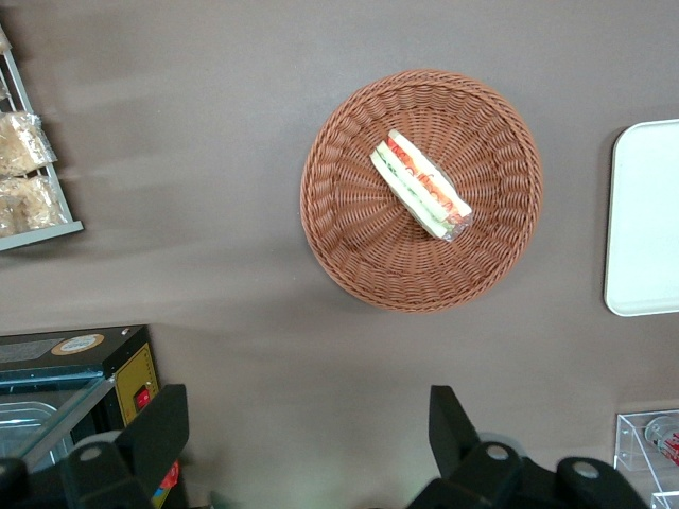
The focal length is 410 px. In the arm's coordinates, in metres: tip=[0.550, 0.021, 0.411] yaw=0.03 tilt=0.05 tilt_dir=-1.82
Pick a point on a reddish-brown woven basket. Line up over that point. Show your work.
Reddish-brown woven basket: pixel (341, 213)
Going straight down, the gripper lands at: (335, 236)
Error right in the image ≈ 0.008 m
Error up in the image ≈ 0.029 m
Image right, in the arm's axes = (cos(yaw), sin(yaw)) = (cos(0.03), sin(0.03)) = (1.000, 0.030)
Image up, in the arm's axes = (-sin(yaw), cos(yaw)) = (-0.030, 1.000)
Move = error right × image right + error up × image up = 0.008 × (1.000, 0.030) + 0.029 × (-0.030, 1.000) = (0.007, 0.029) m
Goal = tip + move = (0.550, 0.021) + (0.007, 0.029) = (0.557, 0.050) m
Distance to move = √(0.007² + 0.029²) = 0.030 m
Lined up already (within 0.02 m)? 0.030 ≥ 0.02, so no
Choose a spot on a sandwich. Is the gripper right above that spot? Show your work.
Sandwich: pixel (420, 186)
Going straight down, the gripper lands at: (335, 236)
Error right in the image ≈ 0.097 m
Error up in the image ≈ 0.067 m
Image right, in the arm's axes = (cos(yaw), sin(yaw)) = (cos(0.03), sin(0.03)) = (1.000, 0.030)
Image up, in the arm's axes = (-sin(yaw), cos(yaw)) = (-0.030, 1.000)
Move = error right × image right + error up × image up = 0.097 × (1.000, 0.030) + 0.067 × (-0.030, 1.000) = (0.095, 0.070) m
Goal = tip + move = (0.550, 0.021) + (0.095, 0.070) = (0.645, 0.091) m
Distance to move = √(0.095² + 0.070²) = 0.118 m
Lined up (within 0.02 m)? 0.118 ≥ 0.02, so no
